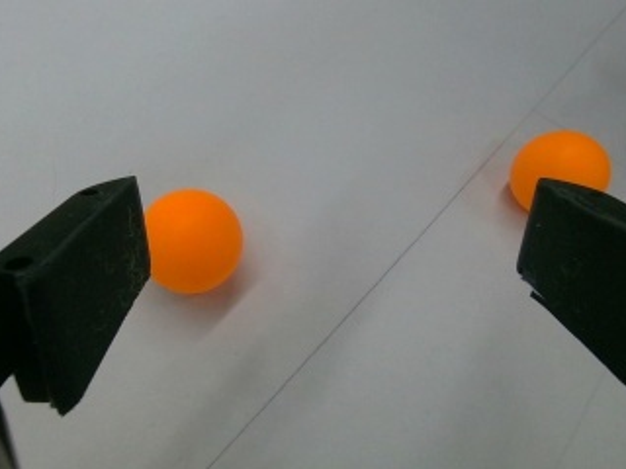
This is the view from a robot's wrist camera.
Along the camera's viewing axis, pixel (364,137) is 0.22 m out.
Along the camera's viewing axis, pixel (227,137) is 0.22 m out.
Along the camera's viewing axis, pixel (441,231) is 0.20 m out.
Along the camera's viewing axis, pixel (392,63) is 0.26 m out.
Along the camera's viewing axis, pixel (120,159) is 0.21 m out.
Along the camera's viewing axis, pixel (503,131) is 0.24 m out.
